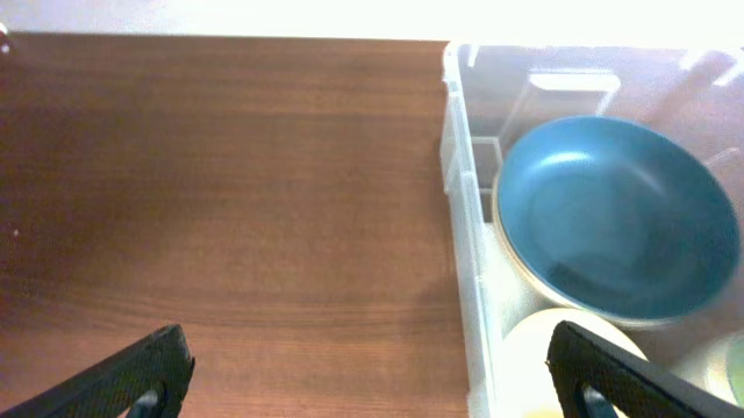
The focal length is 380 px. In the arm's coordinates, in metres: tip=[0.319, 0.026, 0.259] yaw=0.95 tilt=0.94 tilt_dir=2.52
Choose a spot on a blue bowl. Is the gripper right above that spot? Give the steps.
Blue bowl: pixel (616, 215)
Where the gripper would land: (369, 389)
Offset right in the image ≈ 0.251 m
Offset up in the image ≈ 0.160 m
Image right, in the arm's axes = (cos(yaw), sin(yaw)) = (cos(0.95), sin(0.95)) = (0.582, 0.813)
Image up, in the arm's axes = (-sin(yaw), cos(yaw)) = (-0.813, 0.582)
Move = offset right × image right + offset up × image up = 0.251 × (0.582, 0.813) + 0.160 × (-0.813, 0.582) = (0.016, 0.297) m
Goal = tip + move = (0.319, 0.026) + (0.016, 0.297) = (0.335, 0.323) m
Length of the move = √(0.016² + 0.297²) = 0.297 m
Lined up (within 0.02 m)? 0.297 ≥ 0.02, so no
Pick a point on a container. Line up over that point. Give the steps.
Container: pixel (670, 88)
Where the gripper would land: (369, 389)
Offset right in the image ≈ 0.305 m
Offset up in the image ≈ 0.275 m
Image right, in the arm's axes = (cos(yaw), sin(yaw)) = (cos(0.95), sin(0.95)) = (0.582, 0.813)
Image up, in the arm's axes = (-sin(yaw), cos(yaw)) = (-0.813, 0.582)
Move = offset right × image right + offset up × image up = 0.305 × (0.582, 0.813) + 0.275 × (-0.813, 0.582) = (-0.046, 0.408) m
Goal = tip + move = (0.319, 0.026) + (-0.046, 0.408) = (0.273, 0.434) m
Length of the move = √((-0.046)² + 0.408²) = 0.411 m
Lined up to begin with (within 0.02 m)? 0.411 ≥ 0.02, so no
